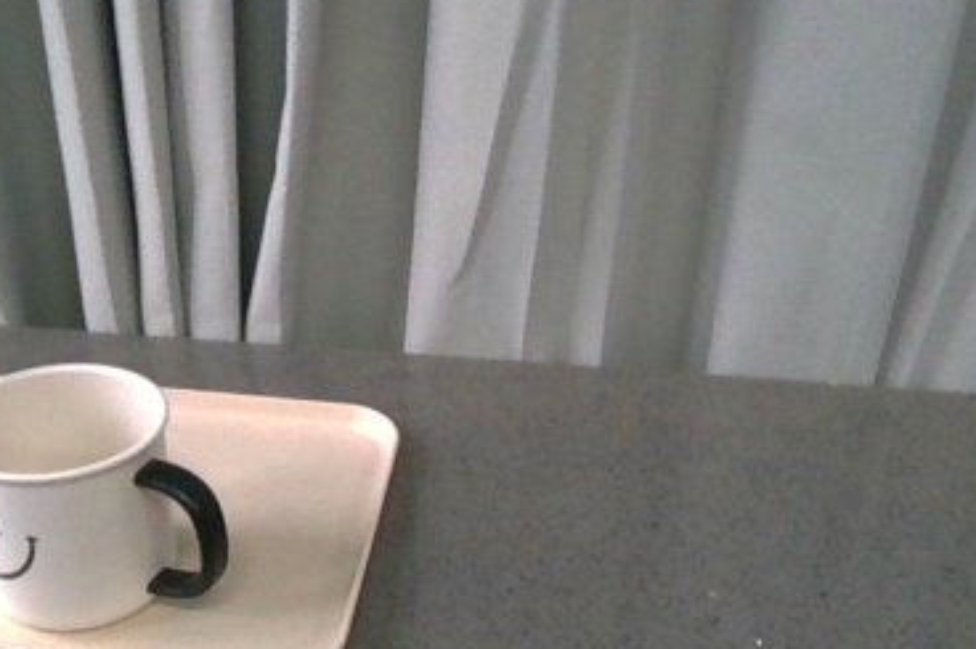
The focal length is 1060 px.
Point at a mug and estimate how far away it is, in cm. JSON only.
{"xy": [17, 435], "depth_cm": 48.6}
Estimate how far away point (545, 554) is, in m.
0.511
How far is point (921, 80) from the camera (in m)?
0.522
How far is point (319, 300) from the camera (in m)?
0.701
